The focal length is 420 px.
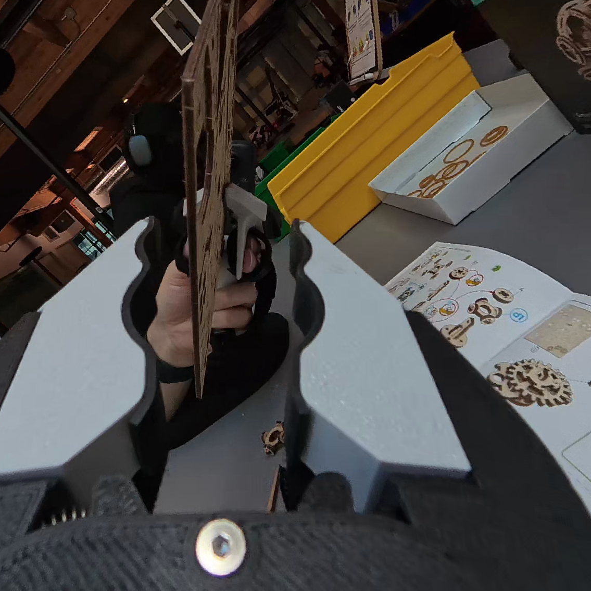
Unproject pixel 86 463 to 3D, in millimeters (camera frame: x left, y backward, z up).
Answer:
(33, -63, -26)

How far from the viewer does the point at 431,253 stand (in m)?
0.379

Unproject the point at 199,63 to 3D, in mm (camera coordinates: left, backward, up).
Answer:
(26, -101, 61)

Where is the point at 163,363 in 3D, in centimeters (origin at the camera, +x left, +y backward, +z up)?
(11.9, -35.9, -5.8)

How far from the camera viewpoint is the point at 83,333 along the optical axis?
0.082 metres

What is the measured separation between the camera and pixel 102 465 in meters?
0.065

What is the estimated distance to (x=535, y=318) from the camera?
0.824ft

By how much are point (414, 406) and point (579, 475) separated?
0.463ft

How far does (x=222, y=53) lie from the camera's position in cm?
15.2

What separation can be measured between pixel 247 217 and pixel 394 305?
0.644 ft

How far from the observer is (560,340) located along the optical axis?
229 millimetres

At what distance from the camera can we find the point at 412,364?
0.086 meters

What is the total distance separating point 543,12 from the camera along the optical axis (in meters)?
0.279

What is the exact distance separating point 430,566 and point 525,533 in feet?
0.055

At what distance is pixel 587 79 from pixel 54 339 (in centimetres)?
36.2

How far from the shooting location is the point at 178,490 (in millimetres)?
376
